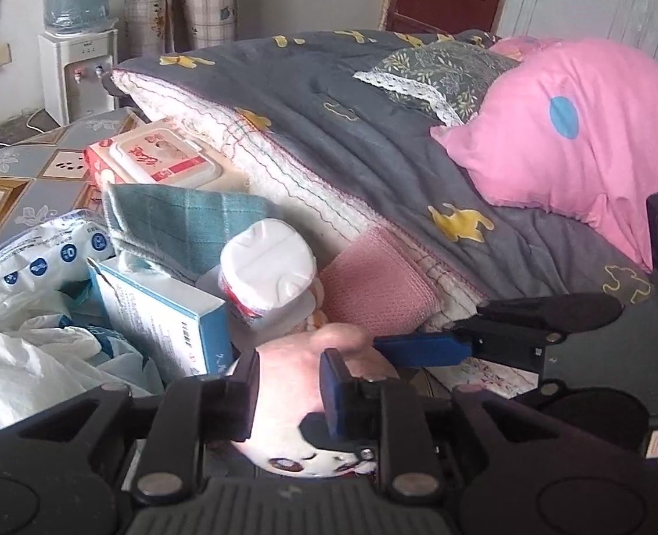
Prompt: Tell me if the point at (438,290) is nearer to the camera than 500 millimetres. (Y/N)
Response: Y.

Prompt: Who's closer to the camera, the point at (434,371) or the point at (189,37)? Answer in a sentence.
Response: The closer one is the point at (434,371).

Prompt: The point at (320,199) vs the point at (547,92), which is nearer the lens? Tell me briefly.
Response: The point at (320,199), by the look of it.

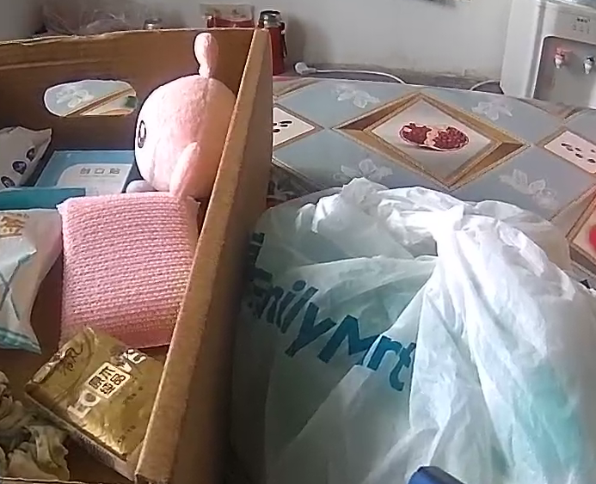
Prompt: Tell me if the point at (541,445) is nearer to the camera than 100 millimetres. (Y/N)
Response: N.

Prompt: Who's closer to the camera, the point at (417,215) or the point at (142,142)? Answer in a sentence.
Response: The closer one is the point at (417,215).

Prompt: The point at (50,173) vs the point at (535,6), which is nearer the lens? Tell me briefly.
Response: The point at (50,173), by the look of it.

